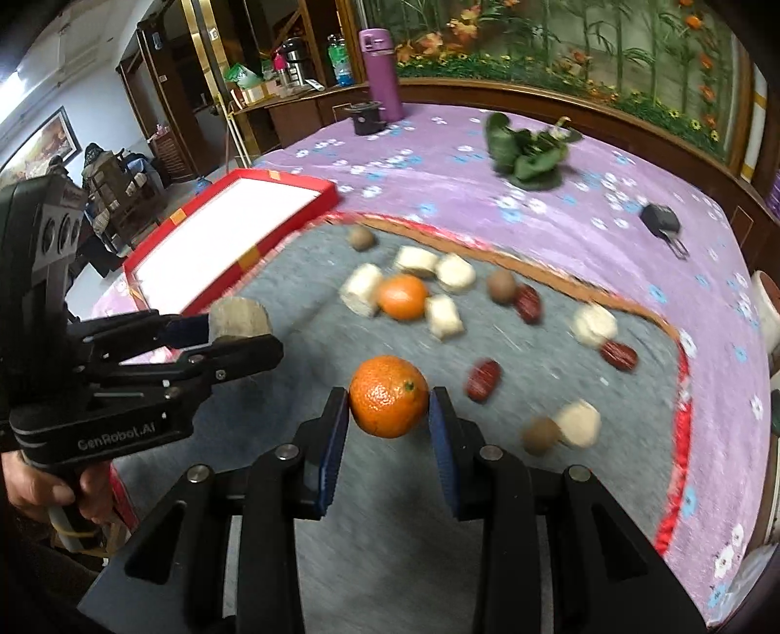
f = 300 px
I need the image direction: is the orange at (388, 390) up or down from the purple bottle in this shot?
Down

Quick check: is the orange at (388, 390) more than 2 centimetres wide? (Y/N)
Y

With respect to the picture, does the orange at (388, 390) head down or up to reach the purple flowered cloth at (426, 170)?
Up

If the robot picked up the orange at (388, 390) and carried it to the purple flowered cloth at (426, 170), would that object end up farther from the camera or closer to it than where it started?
Farther

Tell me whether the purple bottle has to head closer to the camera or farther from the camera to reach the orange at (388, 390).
Closer

